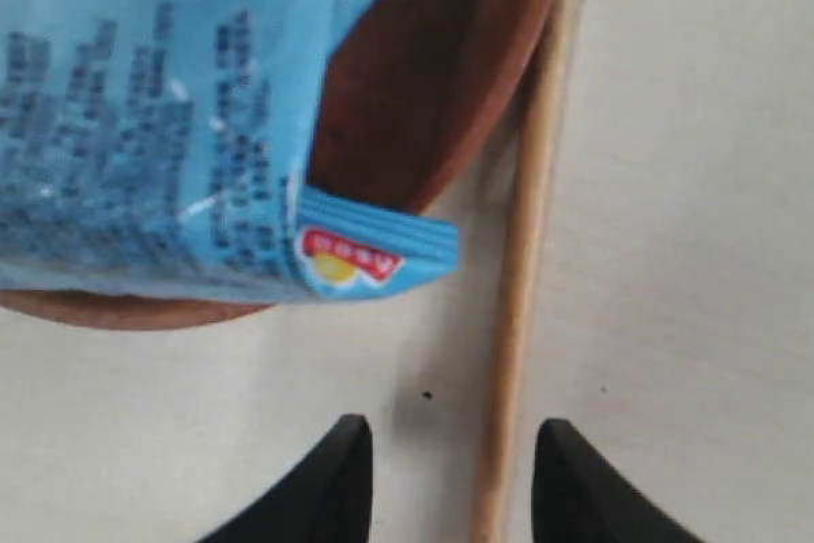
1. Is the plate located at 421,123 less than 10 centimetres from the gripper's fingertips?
Yes
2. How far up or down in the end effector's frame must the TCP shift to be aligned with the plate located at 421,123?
Up 6.1 centimetres
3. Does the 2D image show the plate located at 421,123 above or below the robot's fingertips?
Above
